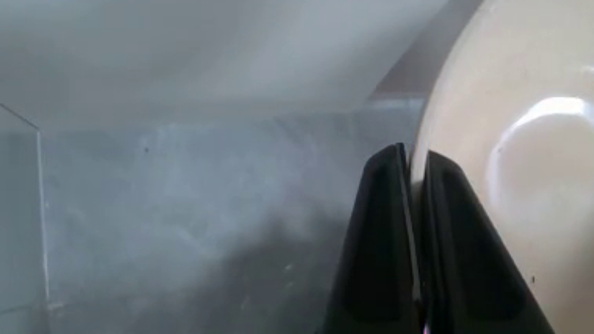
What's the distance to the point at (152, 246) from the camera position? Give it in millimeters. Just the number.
761
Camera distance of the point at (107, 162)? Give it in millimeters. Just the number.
770
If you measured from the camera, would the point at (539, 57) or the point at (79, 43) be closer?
point at (539, 57)
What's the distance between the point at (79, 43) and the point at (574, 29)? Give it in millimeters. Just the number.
365
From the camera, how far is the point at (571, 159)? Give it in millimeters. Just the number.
164
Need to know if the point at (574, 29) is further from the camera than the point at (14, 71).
No
